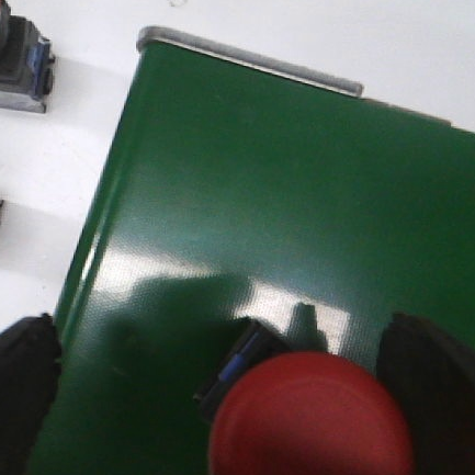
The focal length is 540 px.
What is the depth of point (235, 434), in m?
0.099
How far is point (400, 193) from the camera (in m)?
0.198
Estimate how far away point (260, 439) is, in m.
0.099
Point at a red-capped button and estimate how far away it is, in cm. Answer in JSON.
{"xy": [310, 436], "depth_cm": 9.9}
